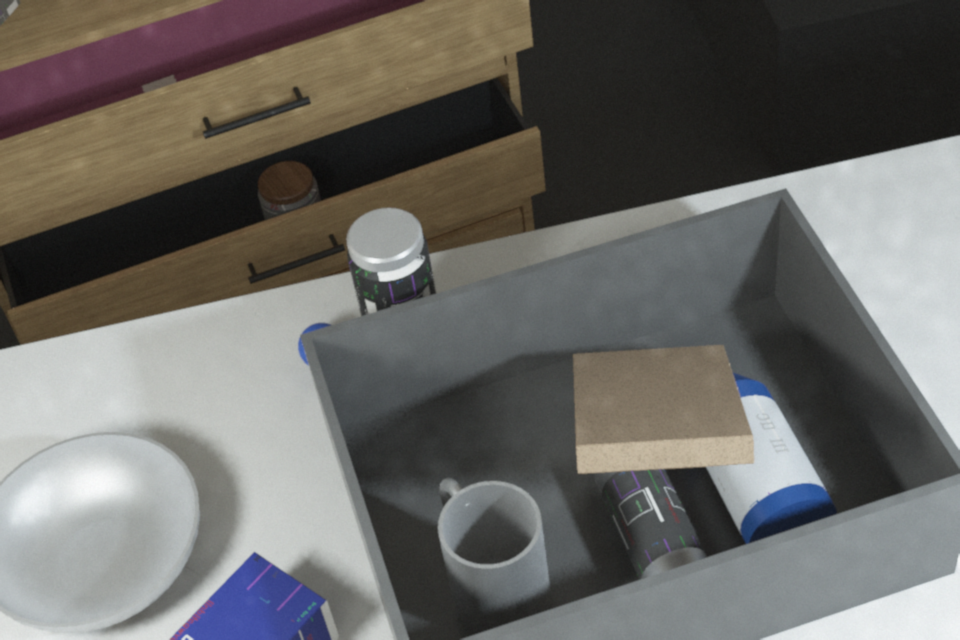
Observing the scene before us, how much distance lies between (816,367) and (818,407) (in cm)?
4.1

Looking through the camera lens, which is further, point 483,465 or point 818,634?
point 483,465

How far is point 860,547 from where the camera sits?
3.464 ft

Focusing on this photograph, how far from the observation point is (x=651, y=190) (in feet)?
9.022

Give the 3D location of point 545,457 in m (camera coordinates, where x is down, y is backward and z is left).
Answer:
(0.109, -1.227, -0.052)

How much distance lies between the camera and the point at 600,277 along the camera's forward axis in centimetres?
122.8

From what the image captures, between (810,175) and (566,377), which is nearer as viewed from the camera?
(566,377)

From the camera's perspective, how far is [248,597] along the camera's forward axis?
3.644ft

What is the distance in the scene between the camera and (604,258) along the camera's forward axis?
1214mm

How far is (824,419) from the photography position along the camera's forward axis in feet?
4.017

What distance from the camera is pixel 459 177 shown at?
7.421ft

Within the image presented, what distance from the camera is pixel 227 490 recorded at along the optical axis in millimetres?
1241

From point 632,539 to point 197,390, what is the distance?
0.409m

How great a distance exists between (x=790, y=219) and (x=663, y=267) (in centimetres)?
10.6

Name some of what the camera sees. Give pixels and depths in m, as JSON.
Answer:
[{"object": "mug", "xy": [489, 539], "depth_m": 1.146}]

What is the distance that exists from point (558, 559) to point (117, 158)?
1.060 meters

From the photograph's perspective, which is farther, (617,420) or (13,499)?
(13,499)

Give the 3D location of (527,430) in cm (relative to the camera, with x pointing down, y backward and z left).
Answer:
(8.9, -124.7, -3.8)
